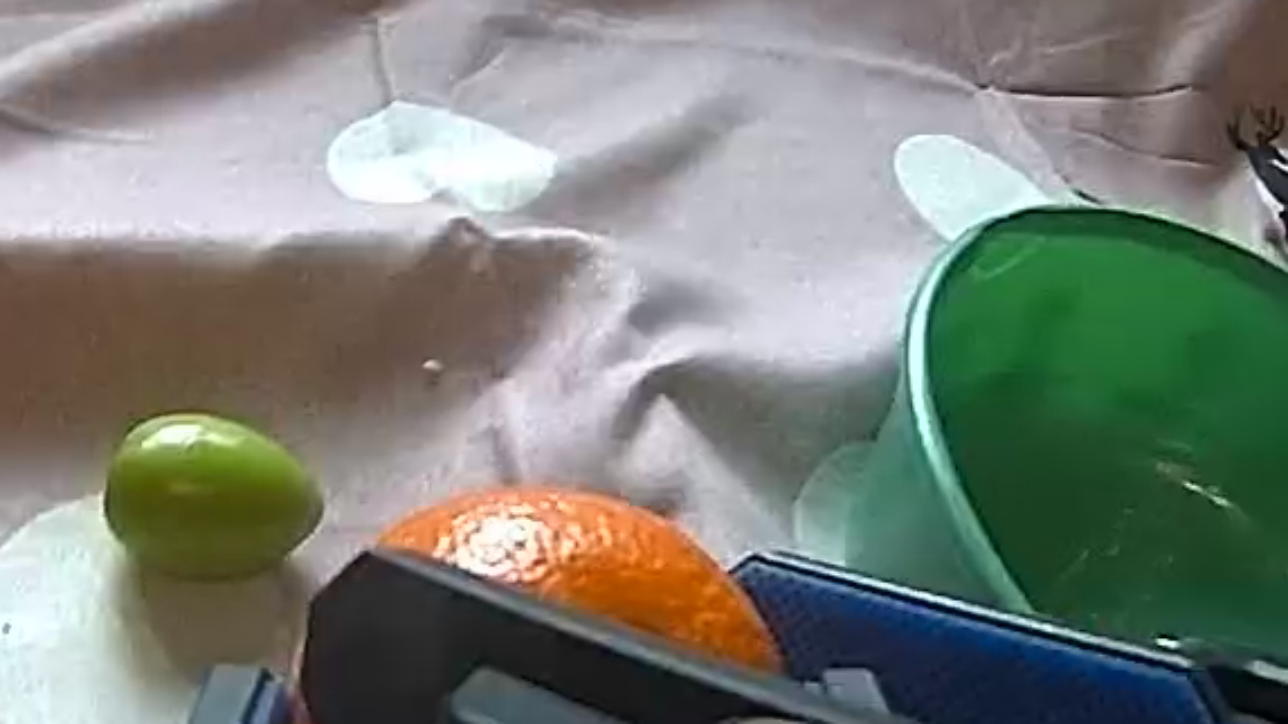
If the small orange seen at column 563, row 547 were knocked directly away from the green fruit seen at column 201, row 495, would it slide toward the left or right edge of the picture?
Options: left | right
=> right
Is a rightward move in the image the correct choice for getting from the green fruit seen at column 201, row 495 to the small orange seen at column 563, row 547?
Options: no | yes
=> yes
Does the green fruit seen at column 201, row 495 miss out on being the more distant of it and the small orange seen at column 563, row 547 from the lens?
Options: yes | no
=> no
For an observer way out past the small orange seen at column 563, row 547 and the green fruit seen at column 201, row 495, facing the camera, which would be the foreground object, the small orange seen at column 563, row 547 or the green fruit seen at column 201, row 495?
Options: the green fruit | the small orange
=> the green fruit
